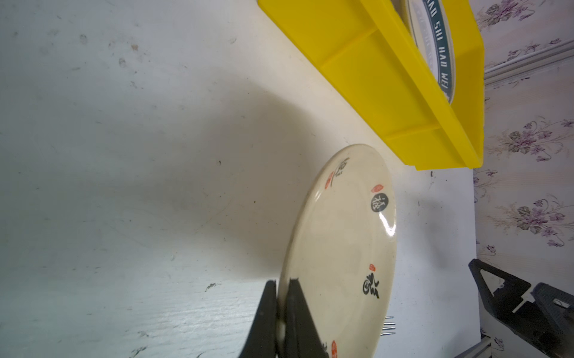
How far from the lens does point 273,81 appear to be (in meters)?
0.213

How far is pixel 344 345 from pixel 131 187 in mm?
184

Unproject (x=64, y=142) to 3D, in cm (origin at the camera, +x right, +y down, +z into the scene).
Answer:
(-13.3, -1.9, 12.2)

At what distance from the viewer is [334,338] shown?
14.1 centimetres

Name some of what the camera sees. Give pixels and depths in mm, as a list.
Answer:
- cream plate (344,242): 149 mm

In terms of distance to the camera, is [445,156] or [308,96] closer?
[308,96]

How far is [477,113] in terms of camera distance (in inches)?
12.30

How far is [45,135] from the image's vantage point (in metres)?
0.118

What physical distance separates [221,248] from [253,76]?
6.06 inches

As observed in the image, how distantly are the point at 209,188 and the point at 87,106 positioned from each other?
0.299 ft

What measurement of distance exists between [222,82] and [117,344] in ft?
0.635

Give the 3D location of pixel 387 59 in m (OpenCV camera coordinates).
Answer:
(0.105, -0.110, 0.203)

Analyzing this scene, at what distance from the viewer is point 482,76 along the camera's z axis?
0.338m

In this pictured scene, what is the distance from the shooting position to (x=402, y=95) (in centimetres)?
23.3

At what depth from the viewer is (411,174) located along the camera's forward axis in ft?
1.229

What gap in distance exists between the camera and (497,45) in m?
0.575

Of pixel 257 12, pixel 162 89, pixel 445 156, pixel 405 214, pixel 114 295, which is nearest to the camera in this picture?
pixel 114 295

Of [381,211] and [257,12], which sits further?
[257,12]
